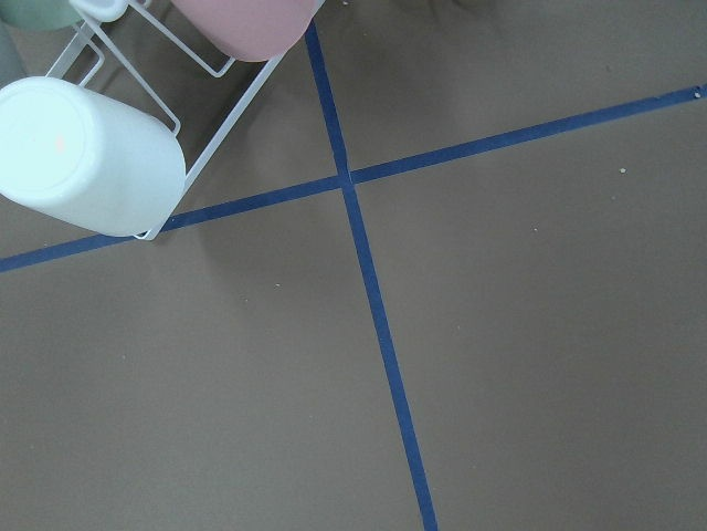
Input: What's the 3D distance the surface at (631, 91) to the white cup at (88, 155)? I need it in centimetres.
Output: 35.9
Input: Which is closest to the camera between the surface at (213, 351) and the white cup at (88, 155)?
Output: white cup at (88, 155)
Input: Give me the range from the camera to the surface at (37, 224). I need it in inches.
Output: 15.1
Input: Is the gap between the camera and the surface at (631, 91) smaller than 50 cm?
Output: Yep.
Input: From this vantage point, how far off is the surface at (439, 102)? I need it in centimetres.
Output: 37.6
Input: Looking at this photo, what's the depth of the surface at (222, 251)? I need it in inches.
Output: 14.9
